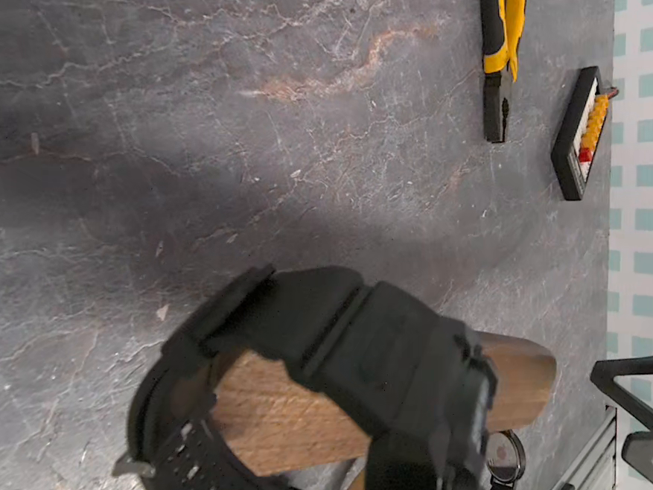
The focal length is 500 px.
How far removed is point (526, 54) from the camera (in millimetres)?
446

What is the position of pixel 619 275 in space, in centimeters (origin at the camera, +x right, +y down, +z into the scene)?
(44.8, 4.4, 70.0)

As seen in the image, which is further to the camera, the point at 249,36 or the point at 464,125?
the point at 464,125

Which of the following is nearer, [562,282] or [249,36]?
[249,36]

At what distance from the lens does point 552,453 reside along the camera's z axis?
536 mm

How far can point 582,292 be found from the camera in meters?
0.59

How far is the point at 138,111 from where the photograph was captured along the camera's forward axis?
20.6 centimetres

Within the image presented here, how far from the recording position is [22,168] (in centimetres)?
18.1

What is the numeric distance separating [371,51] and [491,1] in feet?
0.48

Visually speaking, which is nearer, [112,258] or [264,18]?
[112,258]

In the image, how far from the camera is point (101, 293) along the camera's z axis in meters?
0.20

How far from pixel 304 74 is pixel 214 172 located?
71mm

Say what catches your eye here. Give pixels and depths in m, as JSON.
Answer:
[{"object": "stand", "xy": [287, 412], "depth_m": 0.159}, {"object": "watch", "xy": [340, 351], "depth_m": 0.096}]

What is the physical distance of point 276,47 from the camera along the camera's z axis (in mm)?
248

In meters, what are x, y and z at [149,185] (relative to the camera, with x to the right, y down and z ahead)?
(-0.067, -0.022, 0.209)

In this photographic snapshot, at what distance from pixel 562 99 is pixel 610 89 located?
177 mm

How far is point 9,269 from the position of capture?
18.0 centimetres

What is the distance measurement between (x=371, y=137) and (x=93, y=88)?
0.499 feet
